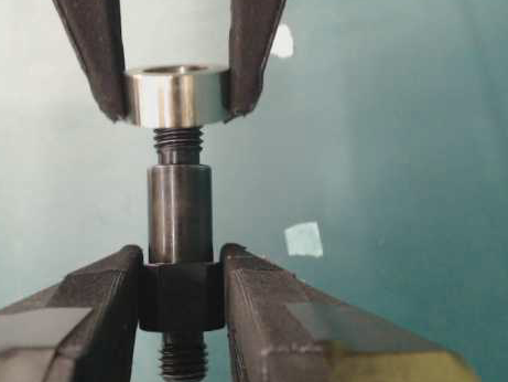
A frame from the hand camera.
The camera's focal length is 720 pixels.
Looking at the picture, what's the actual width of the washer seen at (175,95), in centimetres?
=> 1.3 cm.
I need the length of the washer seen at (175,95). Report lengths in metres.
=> 0.020 m.
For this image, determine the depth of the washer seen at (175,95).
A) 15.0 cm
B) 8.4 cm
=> A
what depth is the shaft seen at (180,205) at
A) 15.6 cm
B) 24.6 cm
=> A
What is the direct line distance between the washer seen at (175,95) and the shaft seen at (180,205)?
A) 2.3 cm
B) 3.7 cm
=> A
